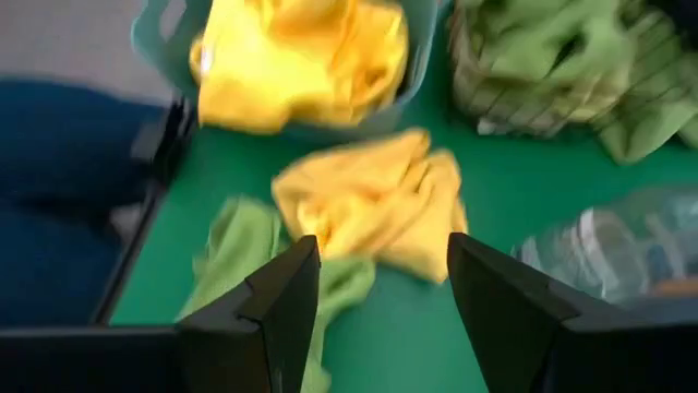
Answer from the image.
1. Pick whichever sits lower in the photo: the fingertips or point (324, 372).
Point (324, 372) is lower in the photo.
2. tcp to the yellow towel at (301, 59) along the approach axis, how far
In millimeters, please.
Looks like 235 mm.
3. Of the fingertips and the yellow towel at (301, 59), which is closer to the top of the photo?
The yellow towel at (301, 59) is nearer the top of the photo than the fingertips.
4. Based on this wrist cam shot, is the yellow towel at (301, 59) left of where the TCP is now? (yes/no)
Yes.
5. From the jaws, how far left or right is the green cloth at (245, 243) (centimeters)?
From here, 10.3 cm to the left.
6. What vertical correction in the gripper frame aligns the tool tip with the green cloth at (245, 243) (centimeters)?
It's 10.0 cm down in the gripper's frame.
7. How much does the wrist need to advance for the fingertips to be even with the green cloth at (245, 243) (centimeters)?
Something like 19.2 cm.
